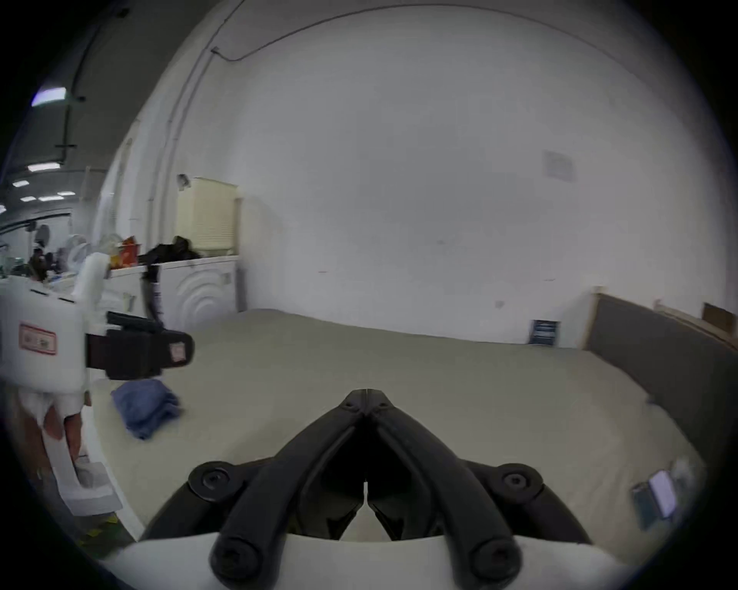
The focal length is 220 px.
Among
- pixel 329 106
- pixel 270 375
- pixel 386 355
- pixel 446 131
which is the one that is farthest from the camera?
pixel 329 106

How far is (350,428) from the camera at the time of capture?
74 millimetres

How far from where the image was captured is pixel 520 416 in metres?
0.423

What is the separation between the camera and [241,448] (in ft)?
1.049

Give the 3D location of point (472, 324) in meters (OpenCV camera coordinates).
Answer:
(0.528, 0.148, 1.025)

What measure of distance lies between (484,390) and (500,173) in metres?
0.995

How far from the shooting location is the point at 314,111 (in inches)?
41.36

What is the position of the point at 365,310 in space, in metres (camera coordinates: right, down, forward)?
(-0.018, 0.078, 1.168)

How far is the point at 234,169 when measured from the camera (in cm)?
127.4

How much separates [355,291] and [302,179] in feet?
2.459

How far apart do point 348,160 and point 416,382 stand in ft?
3.716

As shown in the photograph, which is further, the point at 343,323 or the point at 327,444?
the point at 343,323

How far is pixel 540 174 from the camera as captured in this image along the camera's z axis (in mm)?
783

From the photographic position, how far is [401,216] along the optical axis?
1038 mm

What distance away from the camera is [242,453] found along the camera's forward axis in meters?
0.306

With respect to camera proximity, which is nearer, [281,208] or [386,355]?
[386,355]

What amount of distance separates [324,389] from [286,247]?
95.7 cm

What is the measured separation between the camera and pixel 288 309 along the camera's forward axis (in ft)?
4.305

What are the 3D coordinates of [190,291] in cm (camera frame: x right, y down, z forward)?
(-95.5, -2.3, 91.7)

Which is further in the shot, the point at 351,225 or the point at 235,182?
the point at 235,182

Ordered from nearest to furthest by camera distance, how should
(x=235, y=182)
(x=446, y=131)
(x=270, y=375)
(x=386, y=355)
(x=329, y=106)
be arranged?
(x=270, y=375) → (x=386, y=355) → (x=446, y=131) → (x=329, y=106) → (x=235, y=182)

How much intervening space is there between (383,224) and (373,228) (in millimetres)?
57

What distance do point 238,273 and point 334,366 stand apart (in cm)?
115.8
